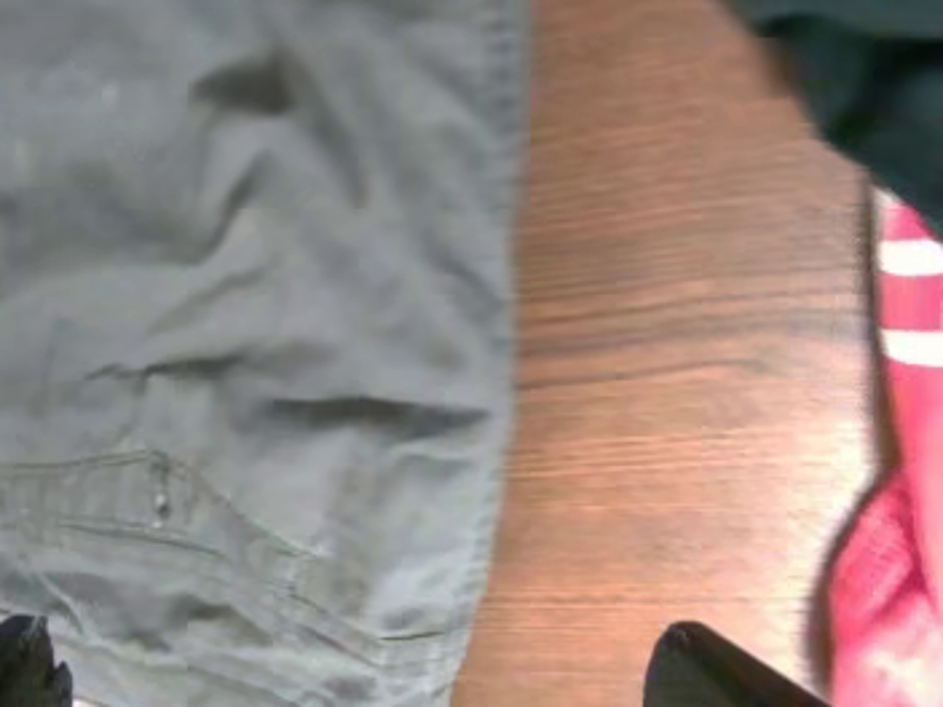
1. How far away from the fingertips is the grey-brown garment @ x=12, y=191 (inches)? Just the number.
9.2
